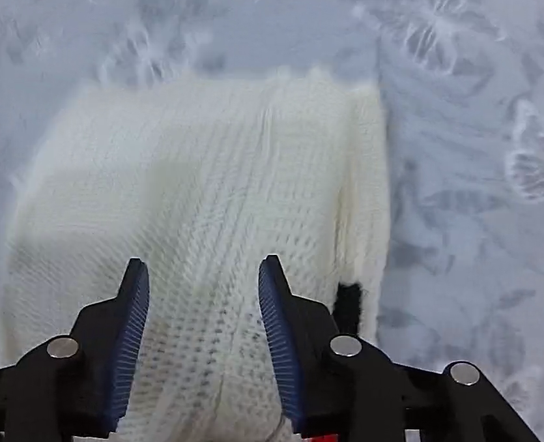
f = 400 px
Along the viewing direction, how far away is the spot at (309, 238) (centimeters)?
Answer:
Approximately 17.5 cm.
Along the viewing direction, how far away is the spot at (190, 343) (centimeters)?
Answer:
Approximately 16.2 cm.
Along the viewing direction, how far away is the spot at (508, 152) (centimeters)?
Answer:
Approximately 24.8 cm.
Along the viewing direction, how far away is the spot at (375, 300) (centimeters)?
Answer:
Approximately 19.5 cm.
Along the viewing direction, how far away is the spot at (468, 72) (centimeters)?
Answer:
Approximately 28.1 cm.
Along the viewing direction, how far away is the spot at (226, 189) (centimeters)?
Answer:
Approximately 19.1 cm.
